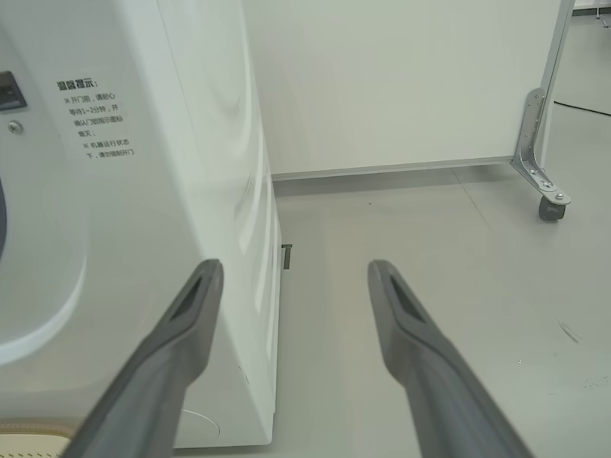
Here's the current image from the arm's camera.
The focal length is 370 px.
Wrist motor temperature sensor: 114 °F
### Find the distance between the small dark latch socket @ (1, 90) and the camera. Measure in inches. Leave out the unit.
7.9

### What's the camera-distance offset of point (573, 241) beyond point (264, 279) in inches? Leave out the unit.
9.4

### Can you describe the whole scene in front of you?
A white front-loading washing machine with dark printed Chinese text stands on the left, on a smooth grey floor. Behind it is a large white board with a metal frame and a foot on a black caster wheel. Two grey gripper fingers reach in from the bottom, and a bit of something beige shows in the lower left corner.

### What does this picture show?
It shows a gripper's two grey fingers held near the front corner of a white washing machine, with a wheeled white board behind it on a grey floor.

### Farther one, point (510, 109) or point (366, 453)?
point (510, 109)

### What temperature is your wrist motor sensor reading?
My wrist motor sensor reads 114 °F.

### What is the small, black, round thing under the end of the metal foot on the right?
A caster wheel

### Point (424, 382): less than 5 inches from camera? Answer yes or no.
yes

